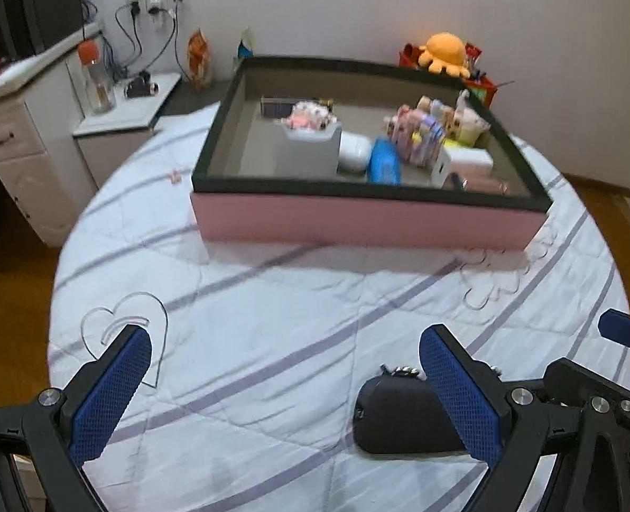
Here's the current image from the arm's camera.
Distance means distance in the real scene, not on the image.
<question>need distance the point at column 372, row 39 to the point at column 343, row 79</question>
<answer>87.7 cm.</answer>
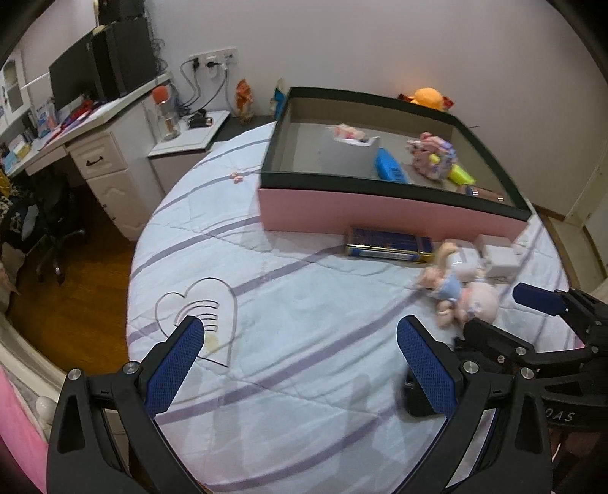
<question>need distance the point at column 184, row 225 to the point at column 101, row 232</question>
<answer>148.9 cm.</answer>
